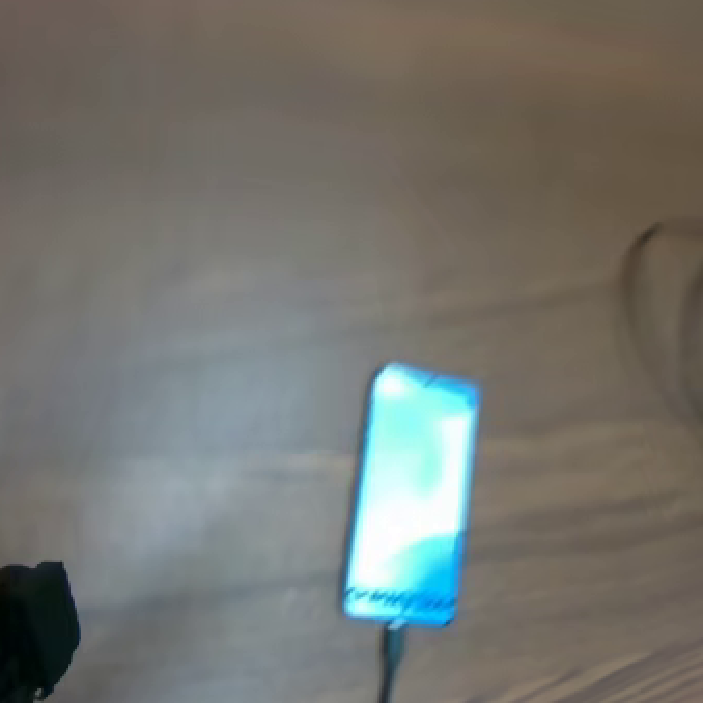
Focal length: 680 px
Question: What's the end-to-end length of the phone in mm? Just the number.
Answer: 163

